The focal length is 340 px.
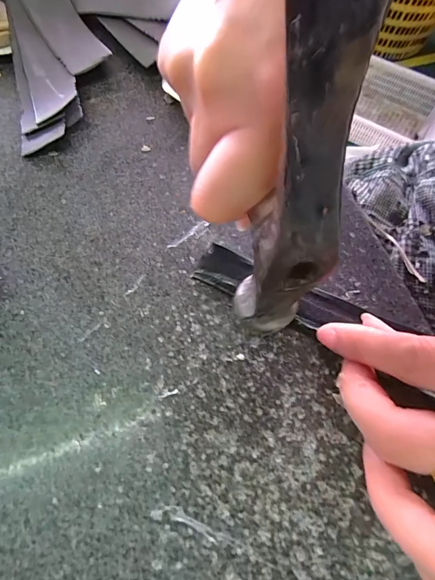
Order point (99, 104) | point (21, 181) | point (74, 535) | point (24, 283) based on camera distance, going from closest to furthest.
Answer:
point (74, 535) < point (24, 283) < point (21, 181) < point (99, 104)

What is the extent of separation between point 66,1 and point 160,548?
36.5 cm

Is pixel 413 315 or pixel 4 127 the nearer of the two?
pixel 413 315

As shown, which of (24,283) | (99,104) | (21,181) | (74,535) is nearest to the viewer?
(74,535)

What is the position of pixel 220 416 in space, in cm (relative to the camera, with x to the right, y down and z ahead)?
(0.1, 5.5, 15.9)

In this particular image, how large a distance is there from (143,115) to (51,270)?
0.126 metres

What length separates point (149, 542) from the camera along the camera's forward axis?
5.65 inches

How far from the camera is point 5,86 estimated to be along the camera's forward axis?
230mm

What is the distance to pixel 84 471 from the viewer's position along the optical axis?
15.0cm

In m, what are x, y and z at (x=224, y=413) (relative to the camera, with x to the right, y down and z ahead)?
(0.003, 0.053, 0.160)

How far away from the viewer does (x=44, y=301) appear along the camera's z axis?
0.570 feet

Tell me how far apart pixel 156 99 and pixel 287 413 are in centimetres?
21.8

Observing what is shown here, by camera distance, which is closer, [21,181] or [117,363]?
[117,363]

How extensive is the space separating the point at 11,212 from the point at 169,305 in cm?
11.3

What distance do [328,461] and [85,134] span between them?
23.2 centimetres

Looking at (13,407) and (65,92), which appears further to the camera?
(65,92)

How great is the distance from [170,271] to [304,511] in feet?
0.393

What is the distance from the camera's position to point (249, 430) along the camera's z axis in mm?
158

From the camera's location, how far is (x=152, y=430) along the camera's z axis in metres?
0.157

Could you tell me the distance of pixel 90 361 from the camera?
16.5cm

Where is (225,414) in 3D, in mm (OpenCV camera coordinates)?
(3, 54, 160)

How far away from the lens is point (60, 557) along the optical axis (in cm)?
14.1

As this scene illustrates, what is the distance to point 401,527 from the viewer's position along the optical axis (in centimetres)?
11.0
